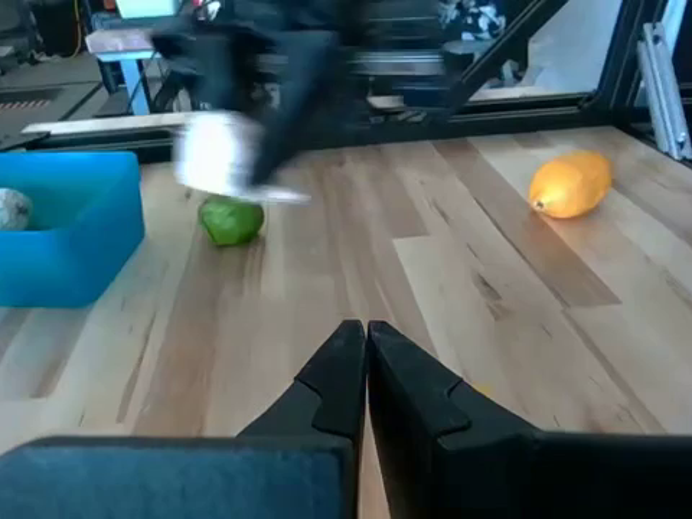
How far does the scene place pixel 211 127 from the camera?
22.8cm

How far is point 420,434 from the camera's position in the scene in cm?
6.5

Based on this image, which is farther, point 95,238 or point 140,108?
point 140,108

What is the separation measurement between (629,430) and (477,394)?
211 mm

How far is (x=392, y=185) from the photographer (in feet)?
1.51

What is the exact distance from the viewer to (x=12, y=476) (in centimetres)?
3.4

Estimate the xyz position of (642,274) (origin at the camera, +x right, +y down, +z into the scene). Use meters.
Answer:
(0.208, 0.011, 0.335)

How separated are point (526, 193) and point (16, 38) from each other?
5853 mm

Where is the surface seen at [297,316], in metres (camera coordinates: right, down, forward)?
(-0.032, 0.037, 0.306)

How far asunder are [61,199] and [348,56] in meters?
0.31

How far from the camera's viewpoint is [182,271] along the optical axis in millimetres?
350

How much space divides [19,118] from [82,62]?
5.822 feet

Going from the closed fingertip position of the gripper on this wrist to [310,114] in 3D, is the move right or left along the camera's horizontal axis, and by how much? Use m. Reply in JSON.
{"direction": "left", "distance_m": 0.023}

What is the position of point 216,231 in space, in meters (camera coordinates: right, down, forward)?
(-0.102, -0.022, 0.365)

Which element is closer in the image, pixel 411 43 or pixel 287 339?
pixel 411 43

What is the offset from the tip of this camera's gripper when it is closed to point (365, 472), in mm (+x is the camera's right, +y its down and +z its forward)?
(4, 79, 106)

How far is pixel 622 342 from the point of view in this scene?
28.1 cm

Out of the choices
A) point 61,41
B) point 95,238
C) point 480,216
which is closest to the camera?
point 95,238

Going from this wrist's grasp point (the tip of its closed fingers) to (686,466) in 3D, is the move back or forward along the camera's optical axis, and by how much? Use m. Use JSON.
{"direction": "back", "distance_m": 0.074}

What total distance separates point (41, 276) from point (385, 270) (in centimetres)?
23.5

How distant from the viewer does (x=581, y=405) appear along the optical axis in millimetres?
245

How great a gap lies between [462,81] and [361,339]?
508mm

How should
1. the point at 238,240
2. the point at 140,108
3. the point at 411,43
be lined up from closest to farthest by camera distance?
the point at 411,43 → the point at 238,240 → the point at 140,108

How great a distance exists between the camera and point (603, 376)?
26.0cm

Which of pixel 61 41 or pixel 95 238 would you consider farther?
pixel 61 41

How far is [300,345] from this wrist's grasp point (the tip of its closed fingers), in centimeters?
18.1

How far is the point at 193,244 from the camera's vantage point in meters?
0.38
